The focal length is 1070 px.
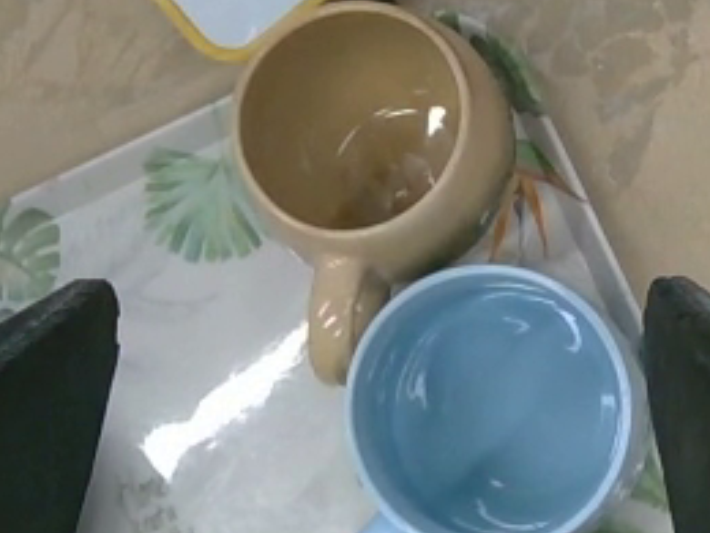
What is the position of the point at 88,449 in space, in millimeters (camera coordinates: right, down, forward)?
(-34, 23, 142)

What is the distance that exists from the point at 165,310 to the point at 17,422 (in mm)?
351

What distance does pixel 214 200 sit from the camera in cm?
46.8

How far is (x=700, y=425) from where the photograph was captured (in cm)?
11.9

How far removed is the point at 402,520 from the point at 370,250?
0.086 metres

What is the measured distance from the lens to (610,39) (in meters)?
0.433

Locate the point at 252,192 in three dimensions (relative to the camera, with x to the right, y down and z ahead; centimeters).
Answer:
(-3.4, -2.6, 36.5)

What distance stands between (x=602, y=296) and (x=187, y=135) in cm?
19.1

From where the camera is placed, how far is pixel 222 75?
1.578 feet

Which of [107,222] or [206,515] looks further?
[107,222]

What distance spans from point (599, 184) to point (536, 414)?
9.5 cm

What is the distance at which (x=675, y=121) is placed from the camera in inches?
16.56

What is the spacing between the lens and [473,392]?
415 mm

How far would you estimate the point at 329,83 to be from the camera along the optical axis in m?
0.406

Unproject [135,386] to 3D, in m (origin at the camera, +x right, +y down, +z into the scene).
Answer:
(-0.091, 0.049, 0.463)

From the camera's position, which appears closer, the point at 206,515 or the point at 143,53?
the point at 206,515

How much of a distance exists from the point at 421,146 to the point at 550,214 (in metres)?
0.059

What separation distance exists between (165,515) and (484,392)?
5.54 inches

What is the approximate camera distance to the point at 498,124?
37.1 cm

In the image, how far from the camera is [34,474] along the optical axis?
0.122 meters
